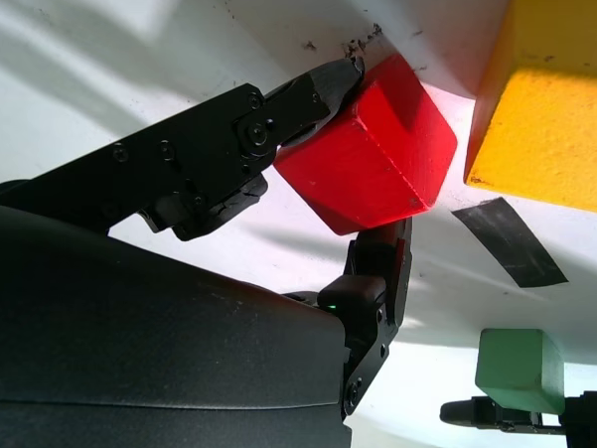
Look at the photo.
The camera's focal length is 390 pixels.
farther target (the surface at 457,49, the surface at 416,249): the surface at 416,249
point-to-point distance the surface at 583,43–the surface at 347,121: 6.3 cm
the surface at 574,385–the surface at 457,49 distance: 35.0 cm
